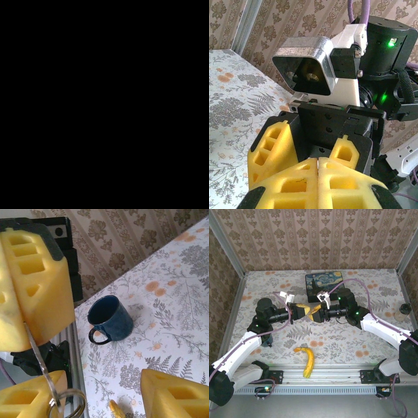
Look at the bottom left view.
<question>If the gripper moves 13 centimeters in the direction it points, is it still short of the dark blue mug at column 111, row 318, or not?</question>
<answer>yes</answer>
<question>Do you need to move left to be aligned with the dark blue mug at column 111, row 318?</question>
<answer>no</answer>
